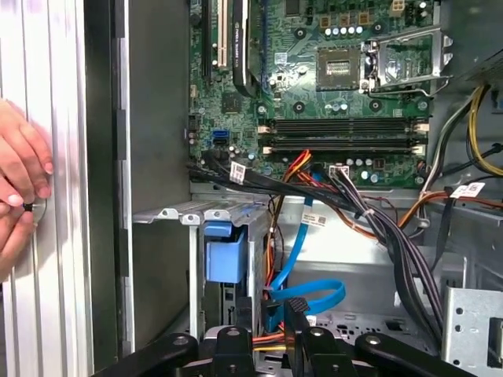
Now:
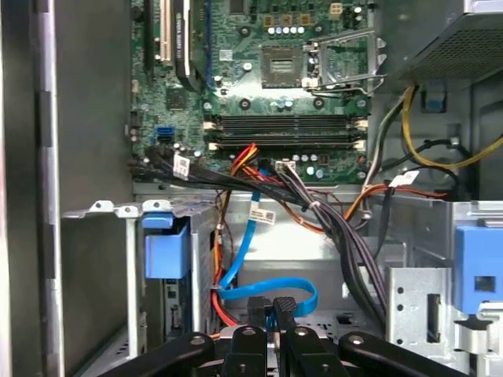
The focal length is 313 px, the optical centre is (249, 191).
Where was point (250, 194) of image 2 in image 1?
[302, 197]
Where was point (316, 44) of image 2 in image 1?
[375, 43]
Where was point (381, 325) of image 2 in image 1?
[435, 340]
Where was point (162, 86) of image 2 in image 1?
[218, 90]
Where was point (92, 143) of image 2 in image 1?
[156, 150]
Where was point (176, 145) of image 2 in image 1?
[231, 148]
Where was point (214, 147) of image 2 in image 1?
[268, 151]
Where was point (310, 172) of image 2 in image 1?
[365, 176]
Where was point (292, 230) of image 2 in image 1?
[343, 231]
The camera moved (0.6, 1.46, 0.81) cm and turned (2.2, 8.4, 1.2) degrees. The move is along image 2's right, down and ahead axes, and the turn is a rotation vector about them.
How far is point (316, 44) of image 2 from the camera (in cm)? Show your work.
Match in image 1: (375, 43)
Lens distortion: small
With the camera's turn undone = (375, 43) rotated by (-2.2, -8.4, -1.2) degrees = (320, 62)
Shift in y = 62 - 44 = 18 px
Pixels from centre = 62 - 191 = -129 px
Depth = (focal length × move down - pixels from centre × move ahead) / shift = (313 × 1.46 - (-129) × 0.81) / 18 = (456.98 - (-104.49)) / 18 = 561.47 / 18 = 31.2 cm
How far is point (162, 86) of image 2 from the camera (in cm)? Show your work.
Match in image 1: (218, 90)
Lens distortion: small
With the camera's turn undone = (218, 90) rotated by (-2.2, -8.4, -1.2) degrees = (169, 102)
Shift in y = 102 - 86 = 16 px
Pixels from centre = 102 - 191 = -89 px
Depth = (focal length × move down - pixels from centre × move ahead) / shift = (313 × 1.46 - (-89) × 0.81) / 16 = (456.98 - (-72.09)) / 16 = 529.07 / 16 = 33.1 cm
